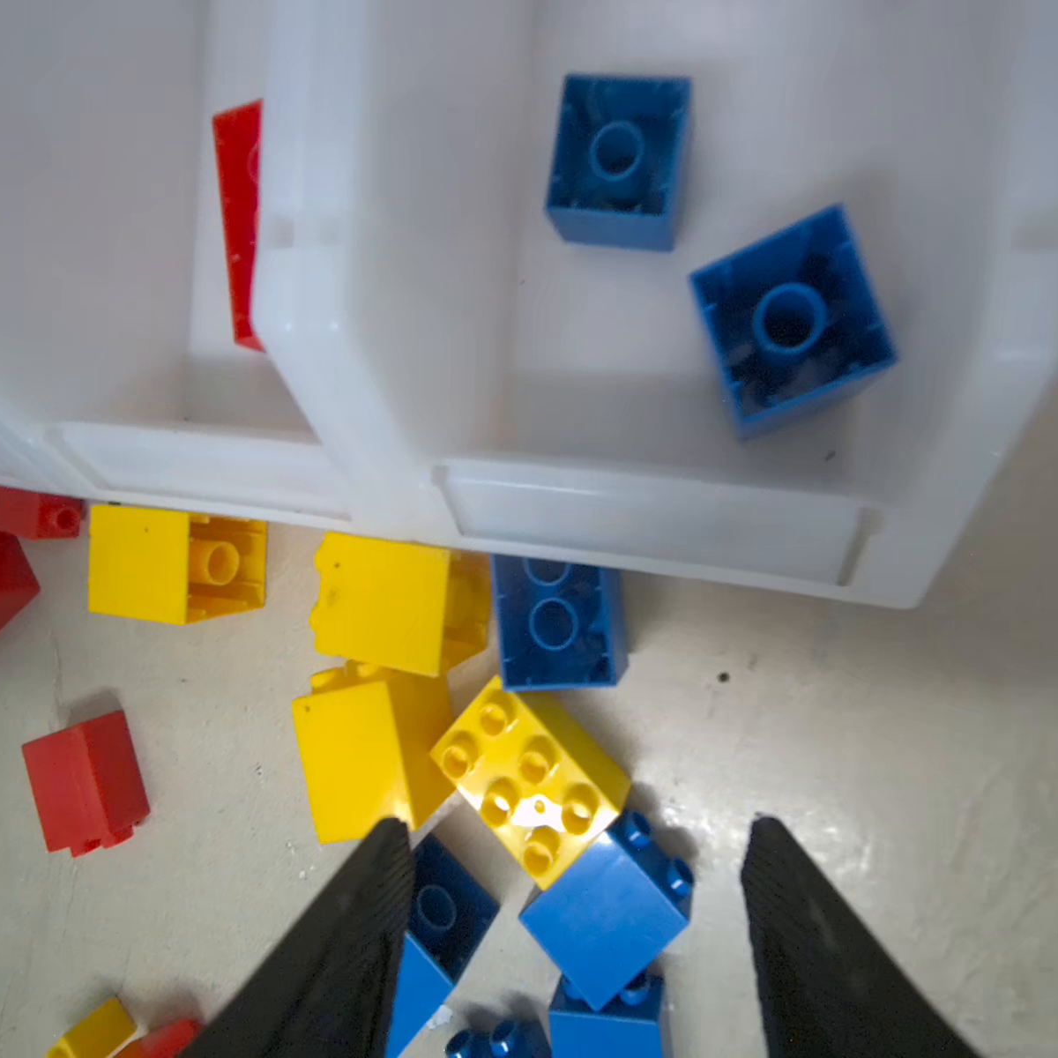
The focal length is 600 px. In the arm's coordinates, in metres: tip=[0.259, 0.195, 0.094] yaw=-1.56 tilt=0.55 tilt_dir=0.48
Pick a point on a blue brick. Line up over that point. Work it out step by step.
Blue brick: at (607, 912)
Where the gripper would land: (655, 716)
Error right in the picture ≈ -0.011 m
Error up in the picture ≈ -0.047 m
Picture right, in the arm's axes = (cos(yaw), sin(yaw)) = (cos(-1.56), sin(-1.56)) = (0.011, -1.000)
Picture up, in the arm's axes = (-sin(yaw), cos(yaw)) = (1.000, 0.011)
Move = error right · picture right + error up · picture up = -0.011 · (0.011, -1.000) + (-0.047) · (1.000, 0.011) = (-0.047, 0.010) m
Target = tip + move = (0.259, 0.195) + (-0.047, 0.010) = (0.212, 0.205) m
Distance to move = √((-0.047)² + 0.010²) = 0.048 m
Lined up to begin with (within 0.02 m)? 0.048 ≥ 0.02, so no
